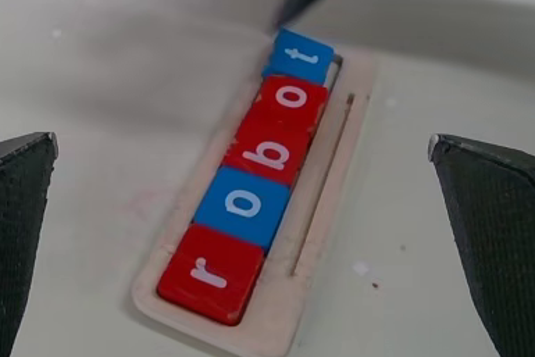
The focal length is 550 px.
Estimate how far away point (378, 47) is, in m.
0.296
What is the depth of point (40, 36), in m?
0.294
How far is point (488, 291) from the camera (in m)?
0.083
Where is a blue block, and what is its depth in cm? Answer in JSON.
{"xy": [242, 206], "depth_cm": 21.7}
